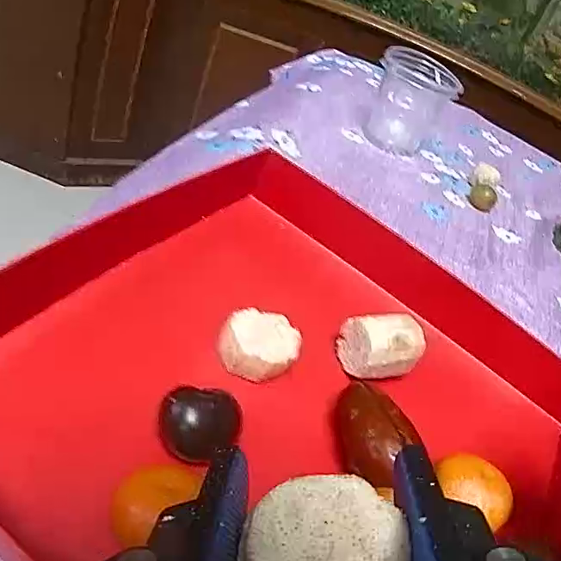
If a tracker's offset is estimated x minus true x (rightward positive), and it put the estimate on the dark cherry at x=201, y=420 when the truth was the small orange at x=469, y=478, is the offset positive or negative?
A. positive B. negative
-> B
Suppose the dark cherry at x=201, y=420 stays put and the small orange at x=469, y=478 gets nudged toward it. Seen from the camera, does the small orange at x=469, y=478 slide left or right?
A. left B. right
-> A
